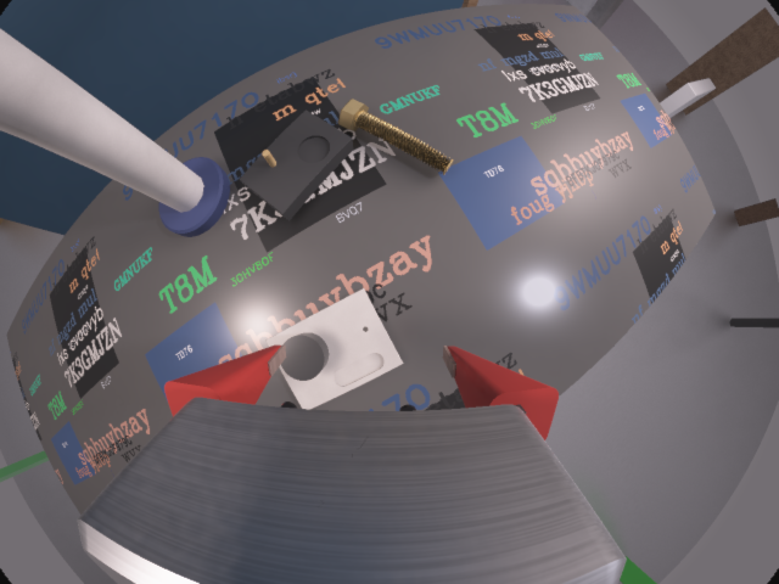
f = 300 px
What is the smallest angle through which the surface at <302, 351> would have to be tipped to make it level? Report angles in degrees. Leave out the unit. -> 0
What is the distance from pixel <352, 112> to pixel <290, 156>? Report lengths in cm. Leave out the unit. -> 8
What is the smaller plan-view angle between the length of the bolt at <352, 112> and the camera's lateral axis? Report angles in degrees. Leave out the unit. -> 32
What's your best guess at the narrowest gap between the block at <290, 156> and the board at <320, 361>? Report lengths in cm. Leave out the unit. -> 10
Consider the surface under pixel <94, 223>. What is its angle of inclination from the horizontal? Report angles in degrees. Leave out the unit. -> 0
